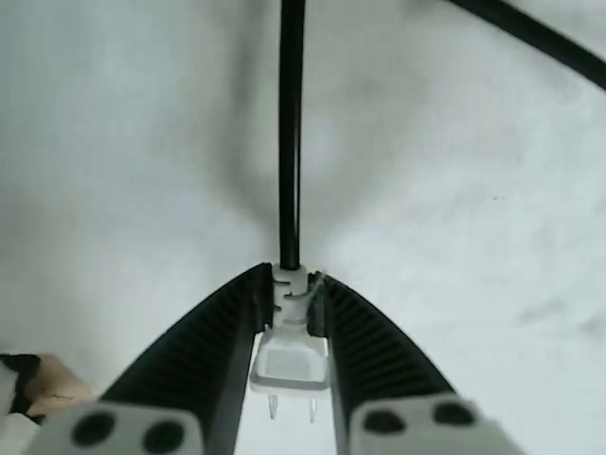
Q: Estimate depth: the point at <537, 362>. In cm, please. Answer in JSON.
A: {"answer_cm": 16}
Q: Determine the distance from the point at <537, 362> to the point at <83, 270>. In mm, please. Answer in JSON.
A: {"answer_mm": 161}
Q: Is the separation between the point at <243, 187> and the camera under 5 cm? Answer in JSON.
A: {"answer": false}
